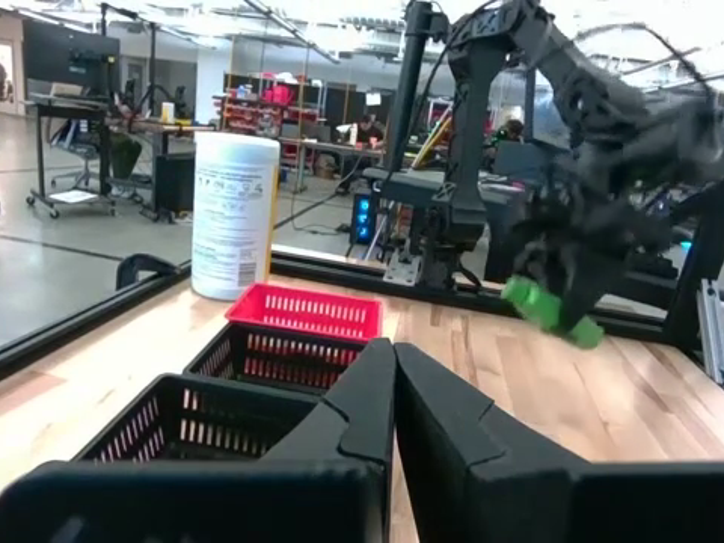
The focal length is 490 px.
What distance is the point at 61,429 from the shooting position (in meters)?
0.370

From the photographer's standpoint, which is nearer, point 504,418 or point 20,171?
point 504,418

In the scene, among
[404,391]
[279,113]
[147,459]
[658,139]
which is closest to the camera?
[404,391]

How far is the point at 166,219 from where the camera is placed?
3689 mm

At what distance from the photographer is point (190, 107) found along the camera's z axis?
4.171m

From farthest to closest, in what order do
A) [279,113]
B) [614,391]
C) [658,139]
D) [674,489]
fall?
[279,113], [614,391], [658,139], [674,489]

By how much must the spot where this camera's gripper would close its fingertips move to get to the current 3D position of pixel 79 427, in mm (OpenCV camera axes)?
(-230, 103, 264)

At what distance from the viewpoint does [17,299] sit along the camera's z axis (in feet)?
7.288

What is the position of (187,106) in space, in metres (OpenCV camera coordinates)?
(-1.507, -1.427, 4.172)

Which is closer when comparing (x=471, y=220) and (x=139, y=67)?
(x=471, y=220)

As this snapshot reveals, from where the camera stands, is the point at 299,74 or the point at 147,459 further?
the point at 299,74

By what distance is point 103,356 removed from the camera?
47.6 cm

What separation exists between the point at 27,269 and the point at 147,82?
2254 mm

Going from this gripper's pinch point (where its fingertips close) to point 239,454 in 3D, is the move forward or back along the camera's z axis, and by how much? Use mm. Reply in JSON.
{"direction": "forward", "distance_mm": 253}

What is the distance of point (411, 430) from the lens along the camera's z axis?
0.283 ft

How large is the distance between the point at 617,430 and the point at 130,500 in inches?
21.22

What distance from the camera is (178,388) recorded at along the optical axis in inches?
13.86

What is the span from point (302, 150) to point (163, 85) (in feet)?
4.648

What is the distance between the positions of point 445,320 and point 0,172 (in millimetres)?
4818

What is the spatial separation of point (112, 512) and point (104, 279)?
9.389 ft

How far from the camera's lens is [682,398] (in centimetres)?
56.5

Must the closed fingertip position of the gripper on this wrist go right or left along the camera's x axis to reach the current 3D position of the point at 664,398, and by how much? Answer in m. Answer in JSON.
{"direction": "right", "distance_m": 0.336}

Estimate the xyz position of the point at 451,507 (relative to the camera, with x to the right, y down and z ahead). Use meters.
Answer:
(0.012, 0.032, 0.066)

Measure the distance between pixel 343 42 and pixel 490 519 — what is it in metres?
4.389

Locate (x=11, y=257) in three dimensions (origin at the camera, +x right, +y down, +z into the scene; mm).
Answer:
(-1976, -82, 2669)

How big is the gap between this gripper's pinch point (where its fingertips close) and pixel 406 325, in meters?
0.548

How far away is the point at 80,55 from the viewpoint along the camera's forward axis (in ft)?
10.412
